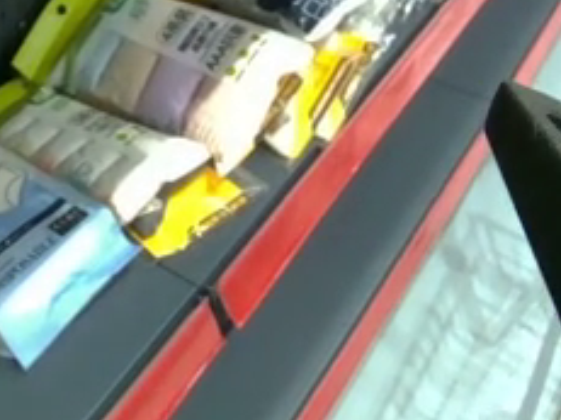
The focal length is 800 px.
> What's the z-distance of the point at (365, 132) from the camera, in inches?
29.5
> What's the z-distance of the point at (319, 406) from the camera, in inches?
39.8
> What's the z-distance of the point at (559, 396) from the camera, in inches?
47.6
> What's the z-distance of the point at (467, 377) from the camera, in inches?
47.3
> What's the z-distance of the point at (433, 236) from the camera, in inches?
48.0
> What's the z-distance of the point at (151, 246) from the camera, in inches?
23.9
